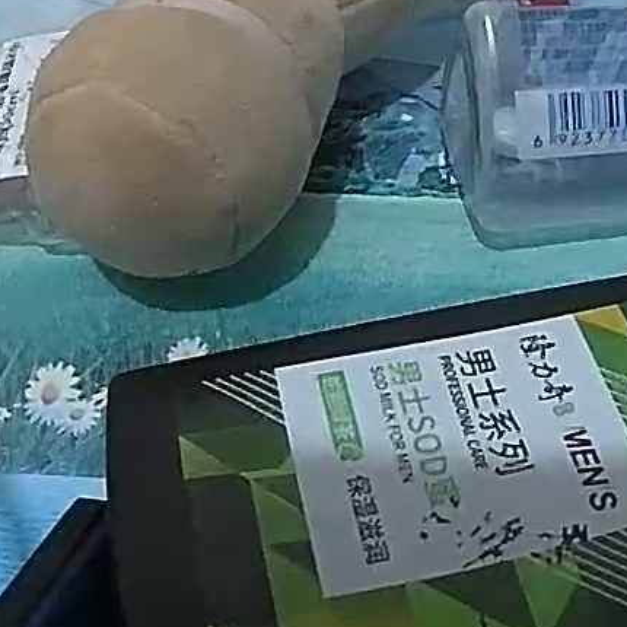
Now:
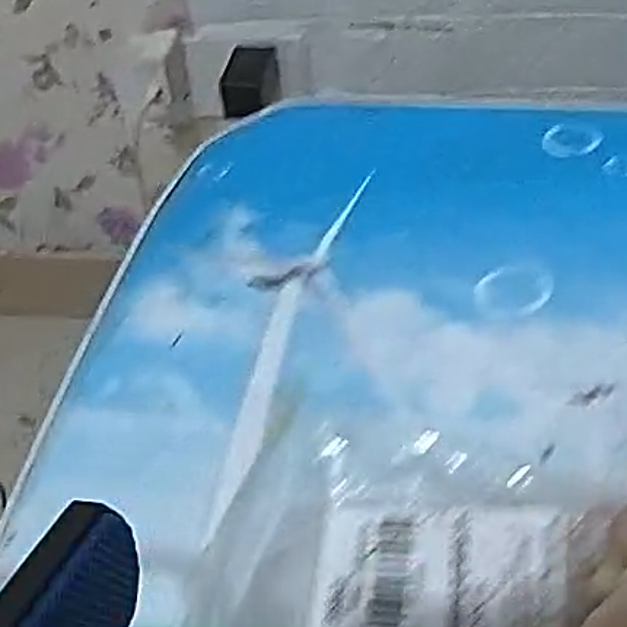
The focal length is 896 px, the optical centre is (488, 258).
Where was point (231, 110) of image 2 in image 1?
out of view
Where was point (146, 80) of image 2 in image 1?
out of view
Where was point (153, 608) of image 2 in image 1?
out of view
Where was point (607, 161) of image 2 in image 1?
out of view
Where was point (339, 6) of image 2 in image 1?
out of view
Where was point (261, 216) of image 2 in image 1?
out of view
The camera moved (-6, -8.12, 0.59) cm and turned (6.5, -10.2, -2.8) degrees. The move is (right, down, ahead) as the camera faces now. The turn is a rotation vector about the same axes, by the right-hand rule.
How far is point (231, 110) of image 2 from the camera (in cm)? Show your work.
Match in image 1: out of view, so can't triangulate
Depth ~ 76.3 cm
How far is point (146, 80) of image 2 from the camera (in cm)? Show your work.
Match in image 1: out of view, so can't triangulate
Depth ~ 79.3 cm
